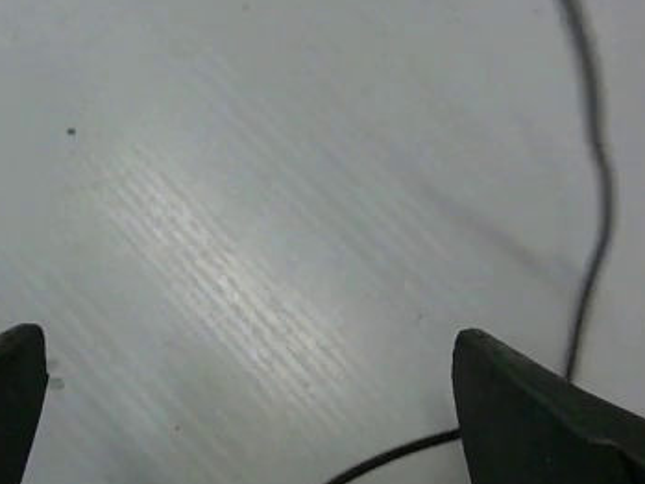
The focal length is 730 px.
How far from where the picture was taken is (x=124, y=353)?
19.5 centimetres

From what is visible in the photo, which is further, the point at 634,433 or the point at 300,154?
the point at 300,154

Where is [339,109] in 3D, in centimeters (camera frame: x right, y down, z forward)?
(0.5, -3.9, 21.8)

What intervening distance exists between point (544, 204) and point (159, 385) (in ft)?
0.386

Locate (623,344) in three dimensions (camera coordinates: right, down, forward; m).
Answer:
(0.079, 0.027, 0.195)

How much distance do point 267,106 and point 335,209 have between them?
39 millimetres

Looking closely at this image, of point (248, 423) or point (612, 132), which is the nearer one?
point (248, 423)

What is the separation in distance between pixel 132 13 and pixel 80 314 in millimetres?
99

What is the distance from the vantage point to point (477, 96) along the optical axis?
0.718 feet

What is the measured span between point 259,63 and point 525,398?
0.481 feet

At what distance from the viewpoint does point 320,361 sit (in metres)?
0.194

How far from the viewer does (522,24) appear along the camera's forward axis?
0.743 feet

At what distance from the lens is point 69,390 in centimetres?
19.2

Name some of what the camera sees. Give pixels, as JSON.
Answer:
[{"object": "thin dark cable", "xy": [594, 132]}]

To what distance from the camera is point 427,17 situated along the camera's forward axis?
0.227 meters

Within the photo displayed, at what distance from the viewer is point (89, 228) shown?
206 mm

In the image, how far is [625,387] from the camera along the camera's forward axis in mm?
192

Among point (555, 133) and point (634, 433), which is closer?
point (634, 433)
